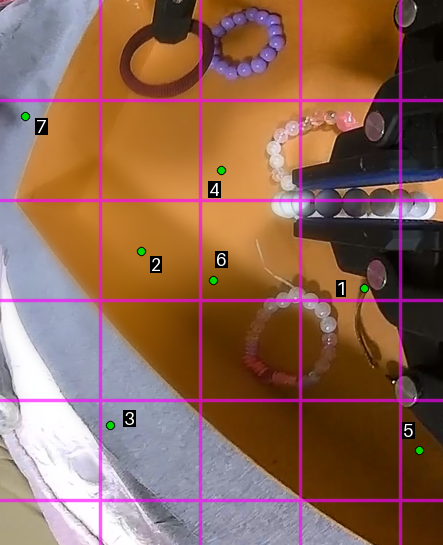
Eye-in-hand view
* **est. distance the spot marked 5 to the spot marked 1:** 8.9 cm
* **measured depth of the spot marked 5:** 15.0 cm
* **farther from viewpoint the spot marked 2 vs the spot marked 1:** The spot marked 2
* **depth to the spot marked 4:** 21.4 cm
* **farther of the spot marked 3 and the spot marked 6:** The spot marked 3
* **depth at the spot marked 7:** 37.8 cm
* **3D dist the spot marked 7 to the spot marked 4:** 31.5 cm
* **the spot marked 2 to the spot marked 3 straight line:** 14.4 cm
